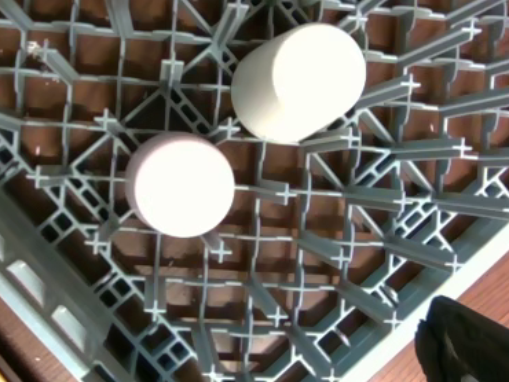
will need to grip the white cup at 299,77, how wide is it Approx. 6.1 centimetres
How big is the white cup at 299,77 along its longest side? Approx. 9.0 centimetres
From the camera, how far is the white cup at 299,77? Approx. 25.8 centimetres
